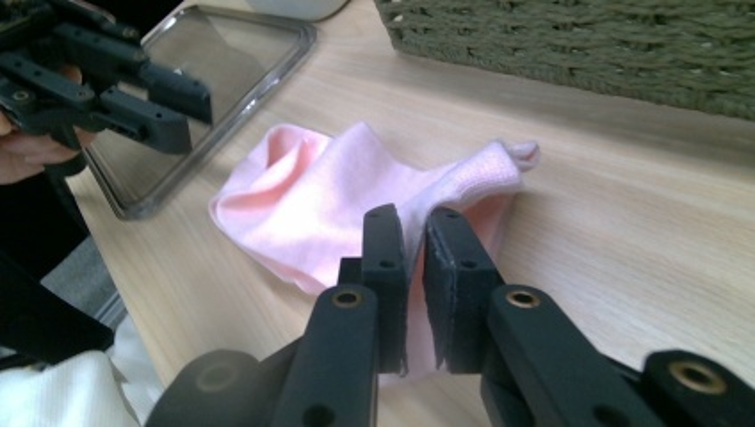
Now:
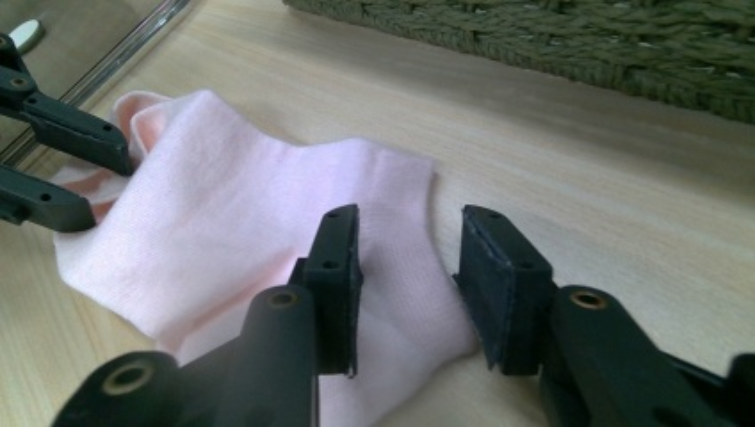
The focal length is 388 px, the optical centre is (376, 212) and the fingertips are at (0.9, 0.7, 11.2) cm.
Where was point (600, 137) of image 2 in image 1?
[687, 149]
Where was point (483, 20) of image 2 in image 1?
[579, 59]
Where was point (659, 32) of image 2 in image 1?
[738, 64]
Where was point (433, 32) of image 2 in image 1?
[532, 69]
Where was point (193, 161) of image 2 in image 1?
[349, 168]
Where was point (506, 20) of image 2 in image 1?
[600, 58]
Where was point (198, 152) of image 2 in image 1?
[353, 163]
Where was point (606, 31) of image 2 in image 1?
[690, 64]
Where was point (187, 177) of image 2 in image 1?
[345, 178]
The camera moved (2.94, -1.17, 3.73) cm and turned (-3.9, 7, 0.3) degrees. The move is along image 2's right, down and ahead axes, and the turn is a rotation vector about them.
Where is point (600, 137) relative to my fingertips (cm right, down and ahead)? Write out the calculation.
Same point in image 1: (687, 149)
Lens distortion: small
With the camera's turn undone = (687, 149) rotated by (3.9, -7, -0.3) degrees = (619, 127)
Disparity in x = 619 - 600 = 19 px
Pixels from centre = 619 - 376 = 243 px
Depth = (focal length * move right - pixels from centre * move ahead) / disparity = (388 * 2.94 - 243 * 3.73) / 19 = (1140.72 - 906.39) / 19 = 234.33 / 19 = 12.3 cm
Right of the camera = (x - centre x) * depth / focal length = (600 - 376) * 12.3 / 388 = 7.1 cm
Down from the camera = (y - centre y) * depth / focal length = (137 - 212) * 12.3 / 388 = -2.4 cm
Offset = (right, down, depth) - fingertips = (7.1, -2.4, 12.3) - (0.9, 0.7, 11.2) = (6.2, -3.1, 1.1) cm
Would the fingertips close on that exact spot? no
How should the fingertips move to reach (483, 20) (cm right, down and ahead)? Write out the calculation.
Same point in image 1: (579, 59)
Lens distortion: small
With the camera's turn undone = (579, 59) rotated by (3.9, -7, -0.3) degrees = (526, 36)
Disparity in x = 526 - 483 = 43 px
Pixels from centre = 526 - 376 = 150 px
Depth = (focal length * move right - pixels from centre * move ahead) / disparity = (388 * 2.94 - 150 * 3.73) / 43 = (1140.72 - 559.5) / 43 = 581.22 / 43 = 13.5 cm
Right of the camera = (x - centre x) * depth / focal length = (483 - 376) * 13.5 / 388 = 3.7 cm
Down from the camera = (y - centre y) * depth / focal length = (20 - 212) * 13.5 / 388 = -6.7 cm
Offset = (right, down, depth) - fingertips = (3.7, -6.7, 13.5) - (0.9, 0.7, 11.2) = (2.8, -7.4, 2.3) cm
Would the fingertips close on that exact spot? no
